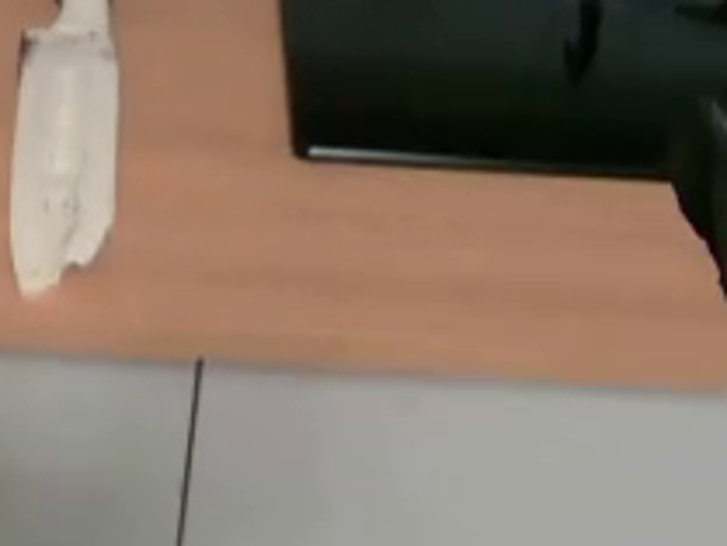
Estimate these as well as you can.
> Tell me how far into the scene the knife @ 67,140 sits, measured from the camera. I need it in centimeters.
43.0 cm
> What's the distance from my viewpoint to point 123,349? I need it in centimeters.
39.0 cm
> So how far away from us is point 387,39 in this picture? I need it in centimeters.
53.6 cm
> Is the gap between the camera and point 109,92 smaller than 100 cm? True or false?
True
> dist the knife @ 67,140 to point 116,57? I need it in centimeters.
6.4 cm
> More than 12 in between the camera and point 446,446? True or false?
True
